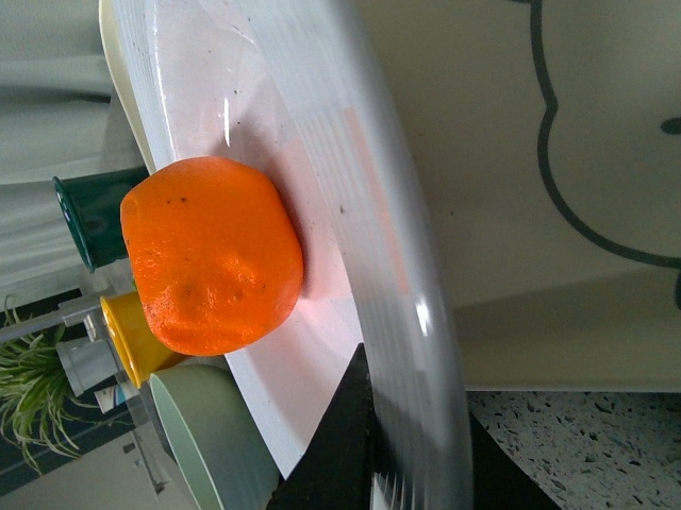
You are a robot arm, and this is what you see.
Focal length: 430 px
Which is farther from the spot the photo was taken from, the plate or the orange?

the orange

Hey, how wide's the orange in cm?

5.5 cm

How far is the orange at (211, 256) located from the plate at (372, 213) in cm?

8.8 cm

